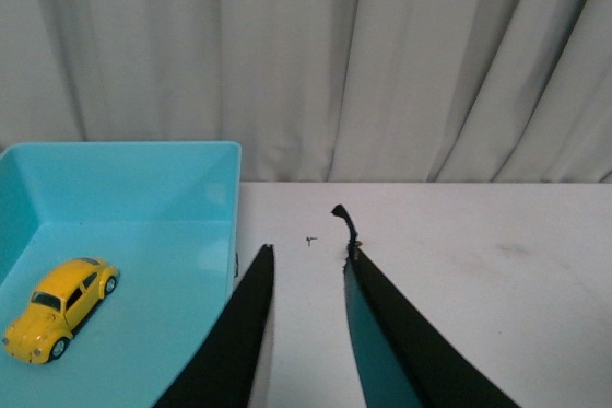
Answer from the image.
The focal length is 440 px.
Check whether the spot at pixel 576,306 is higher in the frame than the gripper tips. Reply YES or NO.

NO

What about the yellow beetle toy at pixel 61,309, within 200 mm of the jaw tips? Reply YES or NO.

NO

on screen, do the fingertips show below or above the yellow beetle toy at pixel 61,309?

above

